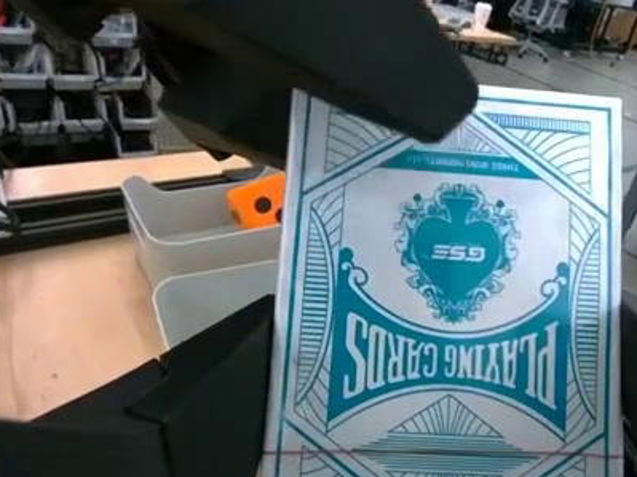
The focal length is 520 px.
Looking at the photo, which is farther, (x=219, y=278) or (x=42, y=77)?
(x=42, y=77)

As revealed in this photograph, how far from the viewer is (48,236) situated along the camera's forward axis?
56.5cm

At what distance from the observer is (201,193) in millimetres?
577

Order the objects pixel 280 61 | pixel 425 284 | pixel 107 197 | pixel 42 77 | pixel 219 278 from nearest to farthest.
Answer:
pixel 280 61
pixel 425 284
pixel 219 278
pixel 107 197
pixel 42 77

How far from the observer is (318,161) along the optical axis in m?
0.098

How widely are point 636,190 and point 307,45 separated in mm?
2877

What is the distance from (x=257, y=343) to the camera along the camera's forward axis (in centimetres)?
8.8

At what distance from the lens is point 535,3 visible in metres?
5.630

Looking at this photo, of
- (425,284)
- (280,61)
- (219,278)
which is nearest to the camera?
(280,61)

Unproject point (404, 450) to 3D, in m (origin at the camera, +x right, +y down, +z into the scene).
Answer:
(0.015, 0.037, 0.089)

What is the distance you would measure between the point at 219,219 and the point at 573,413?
533 millimetres

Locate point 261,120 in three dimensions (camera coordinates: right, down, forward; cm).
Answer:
(-1.4, -2.9, 12.8)

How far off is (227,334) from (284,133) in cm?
5.8

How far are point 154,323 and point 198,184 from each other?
0.775ft

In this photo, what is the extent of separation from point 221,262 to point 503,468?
407 mm

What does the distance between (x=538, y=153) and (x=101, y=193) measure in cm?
60.8

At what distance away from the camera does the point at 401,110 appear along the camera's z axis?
0.234 ft

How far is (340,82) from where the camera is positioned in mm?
71

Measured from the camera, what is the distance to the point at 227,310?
1.479ft

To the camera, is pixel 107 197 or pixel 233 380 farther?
pixel 107 197

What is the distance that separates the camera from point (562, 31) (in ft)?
18.747

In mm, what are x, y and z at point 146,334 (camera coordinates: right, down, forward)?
(-148, 84, 478)

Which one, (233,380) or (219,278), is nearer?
(233,380)
